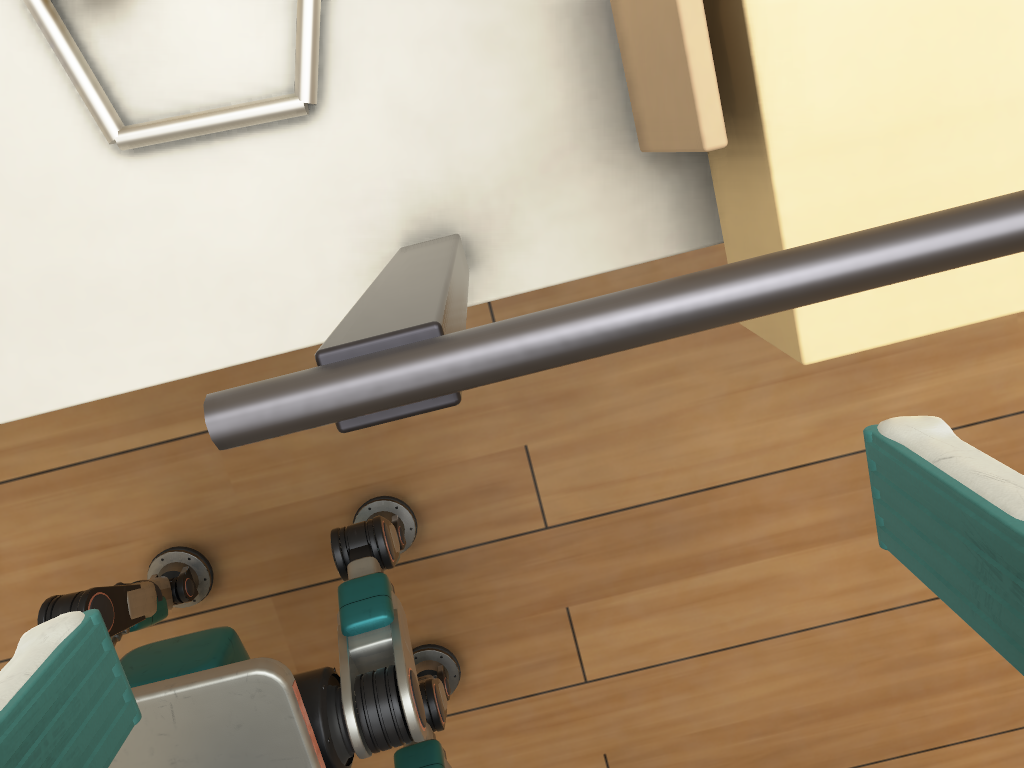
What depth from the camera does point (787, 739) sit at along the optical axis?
1.50 meters

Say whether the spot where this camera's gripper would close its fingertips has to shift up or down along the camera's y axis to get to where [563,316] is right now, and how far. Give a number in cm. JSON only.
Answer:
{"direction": "up", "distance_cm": 5.3}

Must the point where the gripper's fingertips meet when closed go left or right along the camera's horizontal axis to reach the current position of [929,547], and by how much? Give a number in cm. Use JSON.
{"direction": "right", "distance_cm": 7.2}

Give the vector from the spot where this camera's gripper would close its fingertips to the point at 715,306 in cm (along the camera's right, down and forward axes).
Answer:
(5.6, -5.6, 6.0)

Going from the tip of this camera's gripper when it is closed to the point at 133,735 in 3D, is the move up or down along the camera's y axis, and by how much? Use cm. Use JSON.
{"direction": "down", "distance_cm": 28.7}

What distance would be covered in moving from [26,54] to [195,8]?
9.2cm

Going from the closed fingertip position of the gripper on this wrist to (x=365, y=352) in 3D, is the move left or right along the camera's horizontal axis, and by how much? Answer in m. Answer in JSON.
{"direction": "left", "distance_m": 0.035}

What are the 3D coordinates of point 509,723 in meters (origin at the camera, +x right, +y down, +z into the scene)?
(-0.004, 0.558, 1.469)

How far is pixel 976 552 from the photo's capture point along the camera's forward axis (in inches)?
5.10

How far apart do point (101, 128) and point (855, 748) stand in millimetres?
1507

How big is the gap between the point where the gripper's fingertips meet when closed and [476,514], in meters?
1.22

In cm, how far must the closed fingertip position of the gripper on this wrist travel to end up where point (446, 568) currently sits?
125.6

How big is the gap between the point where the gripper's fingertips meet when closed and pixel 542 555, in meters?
1.25

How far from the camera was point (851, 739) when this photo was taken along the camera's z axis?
4.926 ft

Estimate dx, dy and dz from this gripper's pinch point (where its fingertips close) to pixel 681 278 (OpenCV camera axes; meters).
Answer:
(0.048, -0.063, 0.064)

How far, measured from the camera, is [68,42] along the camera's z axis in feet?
1.49

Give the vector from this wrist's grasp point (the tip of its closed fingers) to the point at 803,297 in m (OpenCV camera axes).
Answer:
(0.079, -0.058, 0.062)

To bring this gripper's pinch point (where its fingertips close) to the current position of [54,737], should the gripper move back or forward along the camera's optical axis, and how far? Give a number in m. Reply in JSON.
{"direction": "back", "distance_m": 0.024}

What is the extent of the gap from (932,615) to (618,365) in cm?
67.2

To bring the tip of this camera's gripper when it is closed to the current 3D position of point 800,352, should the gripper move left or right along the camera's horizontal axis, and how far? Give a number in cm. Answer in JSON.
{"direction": "right", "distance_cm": 12.9}
